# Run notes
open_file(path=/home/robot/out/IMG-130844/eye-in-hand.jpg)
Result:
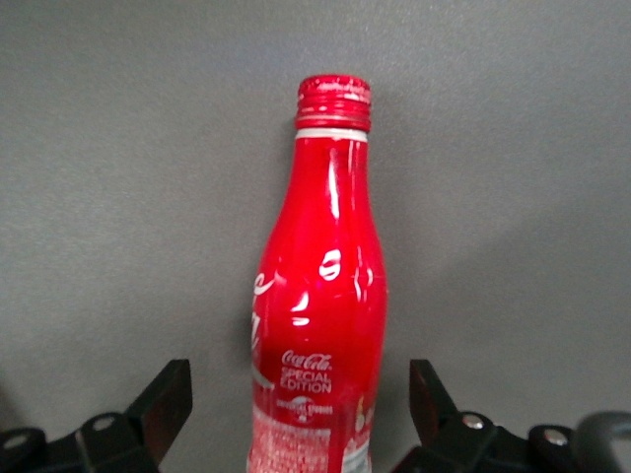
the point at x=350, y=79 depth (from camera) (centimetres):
13
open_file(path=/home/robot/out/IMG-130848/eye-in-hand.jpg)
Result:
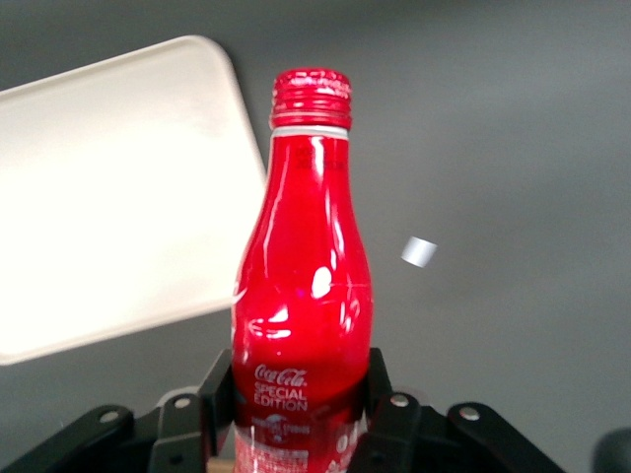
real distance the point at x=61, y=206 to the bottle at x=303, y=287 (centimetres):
37
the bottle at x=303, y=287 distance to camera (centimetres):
12
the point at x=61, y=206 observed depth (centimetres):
38
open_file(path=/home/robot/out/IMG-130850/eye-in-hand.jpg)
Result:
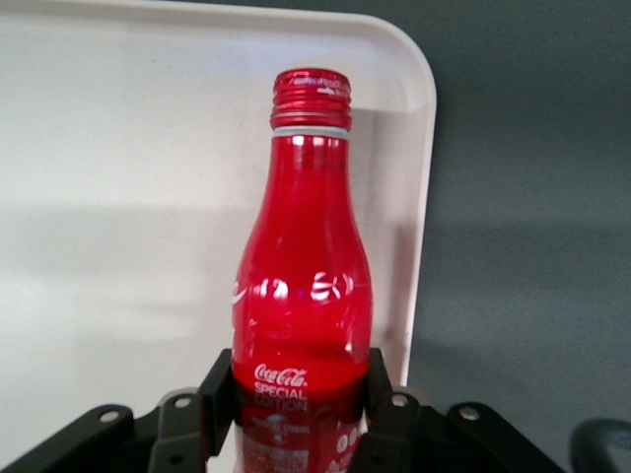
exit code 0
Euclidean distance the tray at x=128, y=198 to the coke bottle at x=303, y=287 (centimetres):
11
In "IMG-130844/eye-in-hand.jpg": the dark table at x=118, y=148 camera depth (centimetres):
16
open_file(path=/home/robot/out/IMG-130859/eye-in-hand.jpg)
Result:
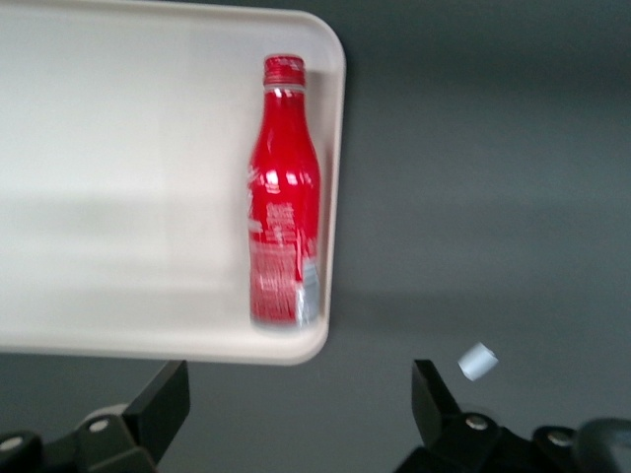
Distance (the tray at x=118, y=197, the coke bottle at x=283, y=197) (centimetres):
14
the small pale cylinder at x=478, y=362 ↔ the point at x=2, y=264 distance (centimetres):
41
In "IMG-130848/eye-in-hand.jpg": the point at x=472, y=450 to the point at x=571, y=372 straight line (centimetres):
47
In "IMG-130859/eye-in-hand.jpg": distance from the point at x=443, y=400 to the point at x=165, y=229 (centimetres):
26
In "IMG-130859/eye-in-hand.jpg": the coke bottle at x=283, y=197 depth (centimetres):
26
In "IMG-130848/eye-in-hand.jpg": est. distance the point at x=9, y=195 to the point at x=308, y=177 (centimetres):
40
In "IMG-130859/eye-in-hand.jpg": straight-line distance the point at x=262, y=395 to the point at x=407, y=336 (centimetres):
14
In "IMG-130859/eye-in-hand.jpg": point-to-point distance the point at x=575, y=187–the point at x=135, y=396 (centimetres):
42
